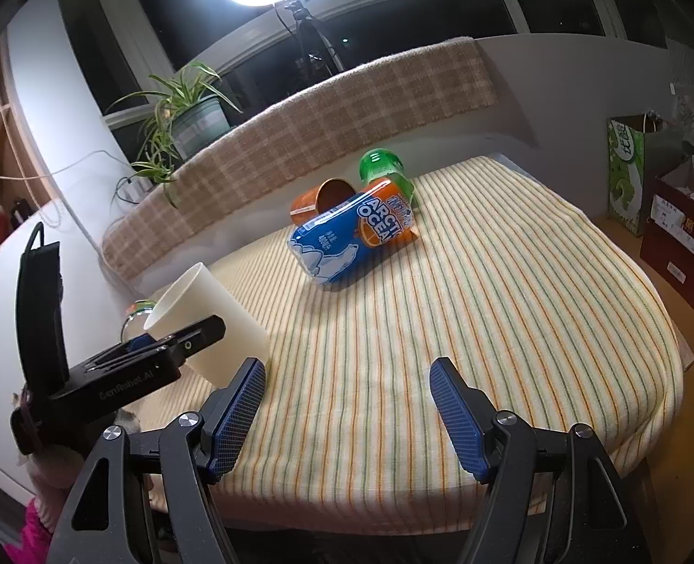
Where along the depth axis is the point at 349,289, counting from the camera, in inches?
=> Roughly 11.1 in
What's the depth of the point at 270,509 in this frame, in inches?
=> Roughly 6.0 in
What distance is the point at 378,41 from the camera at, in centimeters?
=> Roughly 85.4 cm
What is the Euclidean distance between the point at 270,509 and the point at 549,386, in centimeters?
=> Roughly 20.5 cm
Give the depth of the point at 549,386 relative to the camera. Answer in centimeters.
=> Roughly 13.2 cm
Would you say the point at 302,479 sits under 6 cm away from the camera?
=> No
